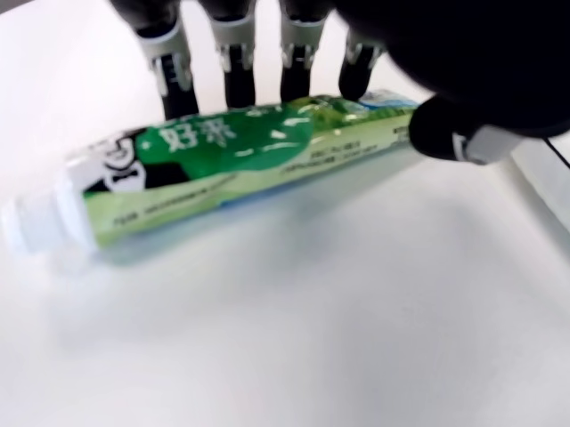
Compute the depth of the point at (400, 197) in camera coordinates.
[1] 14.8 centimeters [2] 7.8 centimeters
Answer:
[1] 14.8 centimeters
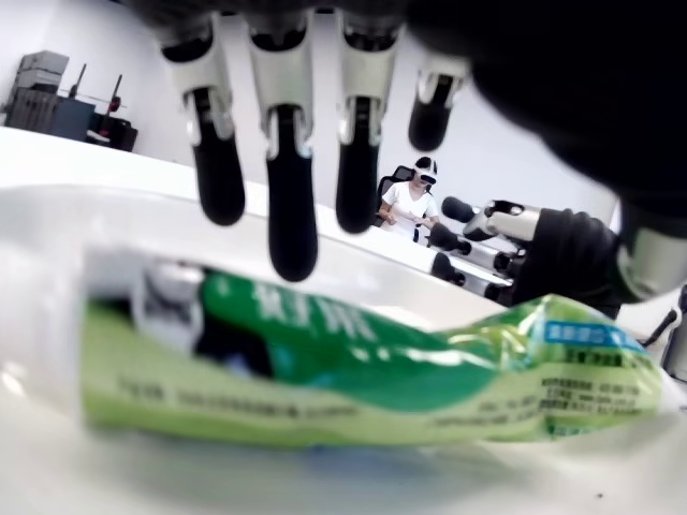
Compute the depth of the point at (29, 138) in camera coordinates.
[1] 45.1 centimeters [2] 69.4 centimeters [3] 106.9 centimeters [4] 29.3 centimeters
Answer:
[1] 45.1 centimeters
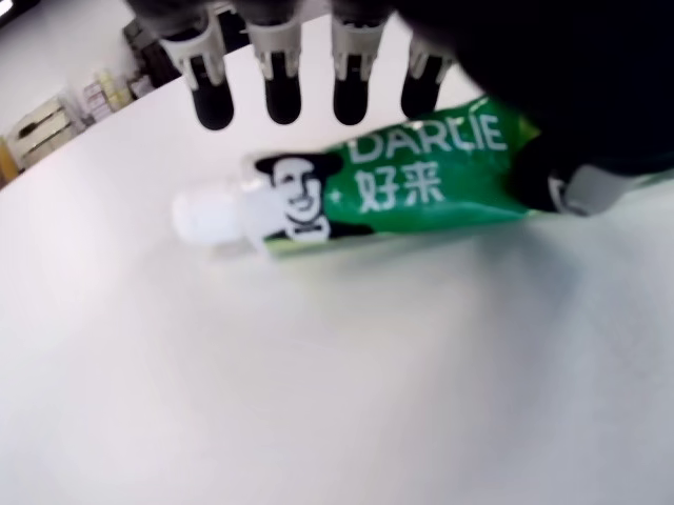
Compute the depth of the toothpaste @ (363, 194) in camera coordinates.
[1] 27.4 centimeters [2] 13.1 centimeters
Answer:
[2] 13.1 centimeters
